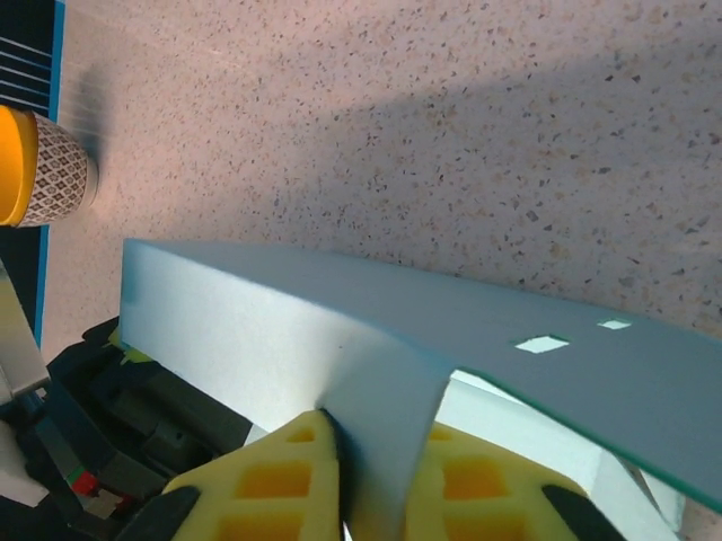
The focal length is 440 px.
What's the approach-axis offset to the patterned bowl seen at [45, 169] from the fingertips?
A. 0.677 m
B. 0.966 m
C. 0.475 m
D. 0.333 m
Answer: D.
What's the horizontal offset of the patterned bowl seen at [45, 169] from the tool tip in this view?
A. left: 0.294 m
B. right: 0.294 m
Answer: A.
